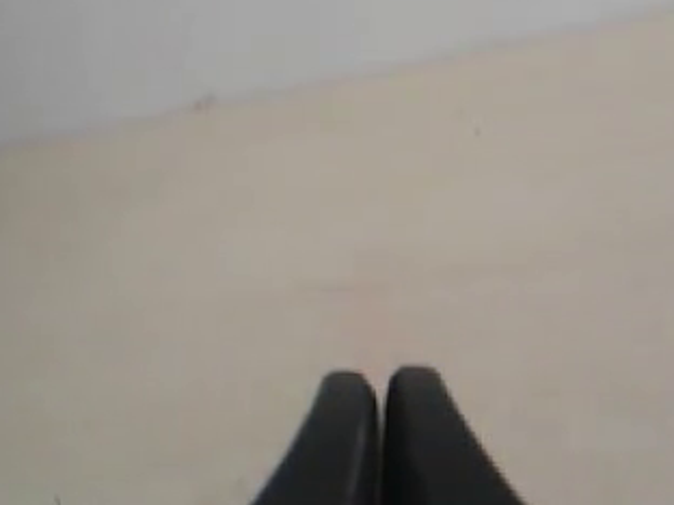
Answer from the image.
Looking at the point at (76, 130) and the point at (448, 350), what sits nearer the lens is the point at (448, 350).
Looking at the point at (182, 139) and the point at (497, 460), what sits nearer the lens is the point at (497, 460).
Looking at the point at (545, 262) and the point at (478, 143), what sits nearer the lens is the point at (545, 262).
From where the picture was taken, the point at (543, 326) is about 424mm away.
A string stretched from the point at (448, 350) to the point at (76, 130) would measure 390mm.
